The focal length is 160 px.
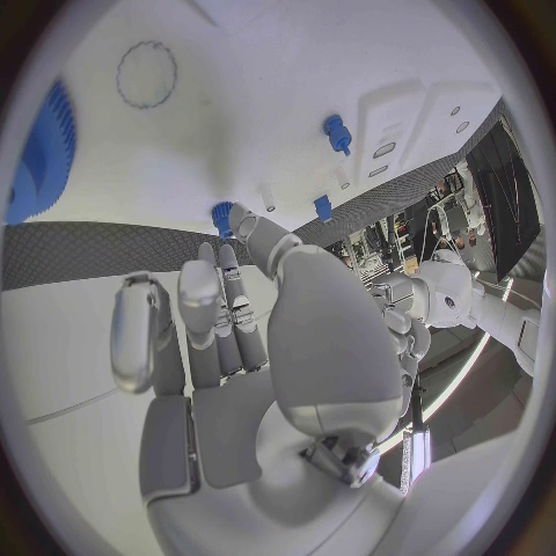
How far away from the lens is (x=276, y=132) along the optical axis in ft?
0.263

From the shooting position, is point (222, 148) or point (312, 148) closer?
point (222, 148)

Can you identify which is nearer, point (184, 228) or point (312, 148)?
point (312, 148)

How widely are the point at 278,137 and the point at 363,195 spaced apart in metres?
0.215

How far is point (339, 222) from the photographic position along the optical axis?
0.347 m

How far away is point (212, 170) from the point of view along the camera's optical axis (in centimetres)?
9.0

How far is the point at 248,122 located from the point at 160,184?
62 mm

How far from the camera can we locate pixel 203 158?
7.7 centimetres

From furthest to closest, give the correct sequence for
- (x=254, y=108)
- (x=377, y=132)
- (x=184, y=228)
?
(x=184, y=228), (x=377, y=132), (x=254, y=108)

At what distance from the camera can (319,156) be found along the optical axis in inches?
4.42

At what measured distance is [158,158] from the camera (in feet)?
0.200

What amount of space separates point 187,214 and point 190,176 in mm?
42

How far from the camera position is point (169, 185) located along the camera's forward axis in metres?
0.083

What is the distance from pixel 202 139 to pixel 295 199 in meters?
0.125

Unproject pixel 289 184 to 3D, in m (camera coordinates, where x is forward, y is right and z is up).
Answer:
(0.139, 0.016, 0.072)

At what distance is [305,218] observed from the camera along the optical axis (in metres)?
0.238

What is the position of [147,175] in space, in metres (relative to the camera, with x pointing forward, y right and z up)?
(0.066, -0.073, 0.048)

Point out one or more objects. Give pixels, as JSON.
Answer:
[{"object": "blue gear", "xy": [42, 156]}]
